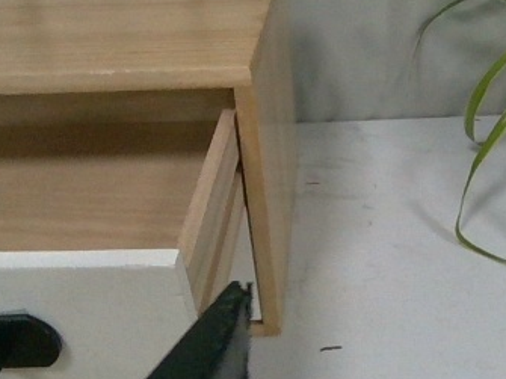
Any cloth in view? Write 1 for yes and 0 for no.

0

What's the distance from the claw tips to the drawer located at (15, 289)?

I'd put it at 17.8cm.

